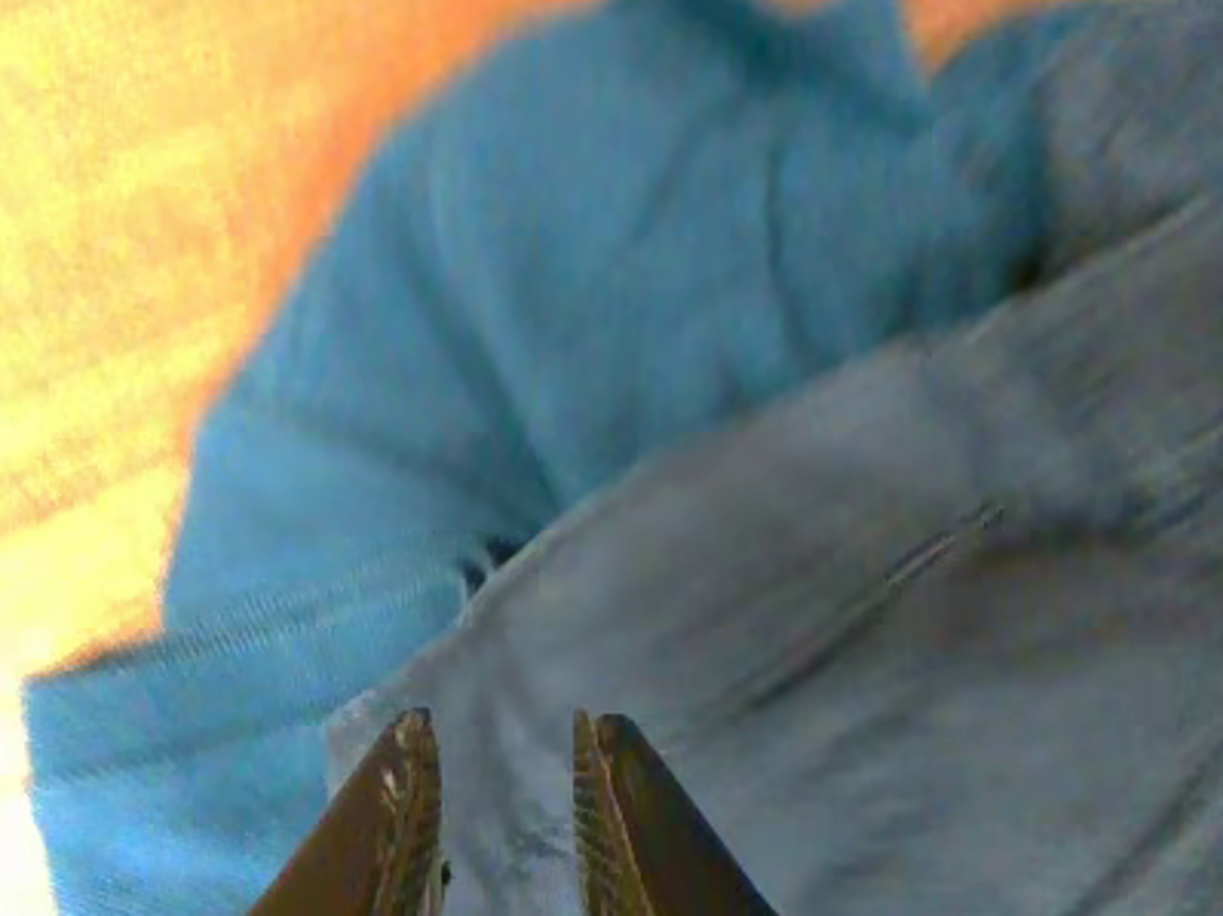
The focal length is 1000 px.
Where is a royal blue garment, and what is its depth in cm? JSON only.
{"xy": [700, 197], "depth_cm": 22.6}
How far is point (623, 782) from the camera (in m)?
0.075
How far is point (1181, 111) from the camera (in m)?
0.248
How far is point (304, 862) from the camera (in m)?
0.064
